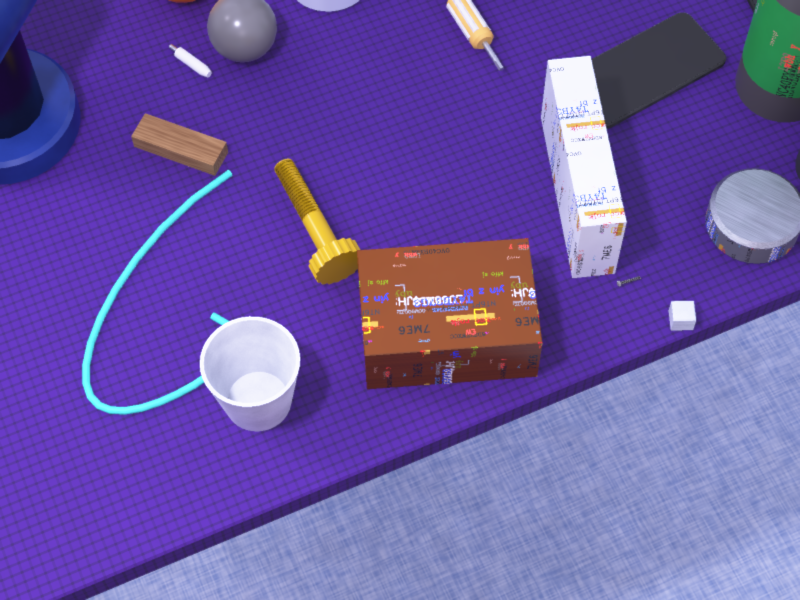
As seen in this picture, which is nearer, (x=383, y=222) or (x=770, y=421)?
(x=383, y=222)

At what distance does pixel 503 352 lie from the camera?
134.5 cm

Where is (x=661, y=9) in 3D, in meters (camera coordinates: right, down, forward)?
(0.259, -0.288, 1.583)

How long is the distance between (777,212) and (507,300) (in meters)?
0.270

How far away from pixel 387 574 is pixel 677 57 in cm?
98.8

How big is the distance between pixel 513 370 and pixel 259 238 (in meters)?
0.269

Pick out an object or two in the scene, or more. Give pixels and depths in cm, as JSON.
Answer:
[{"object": "phone", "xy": [653, 66], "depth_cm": 154.0}, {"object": "block", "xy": [180, 144], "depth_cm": 149.1}]

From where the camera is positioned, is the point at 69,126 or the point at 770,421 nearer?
the point at 69,126

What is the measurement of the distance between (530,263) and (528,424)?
3.348ft

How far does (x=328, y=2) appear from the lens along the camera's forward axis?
5.147 feet

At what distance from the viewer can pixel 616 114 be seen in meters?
1.514

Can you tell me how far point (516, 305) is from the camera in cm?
135.1

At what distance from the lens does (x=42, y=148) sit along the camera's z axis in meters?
1.471

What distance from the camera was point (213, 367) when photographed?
1342 millimetres

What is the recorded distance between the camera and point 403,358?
1.340 metres

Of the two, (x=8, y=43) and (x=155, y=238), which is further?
(x=155, y=238)

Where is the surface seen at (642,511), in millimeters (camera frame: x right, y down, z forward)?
(349, 304, 2299)

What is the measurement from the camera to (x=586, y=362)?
55.11 inches
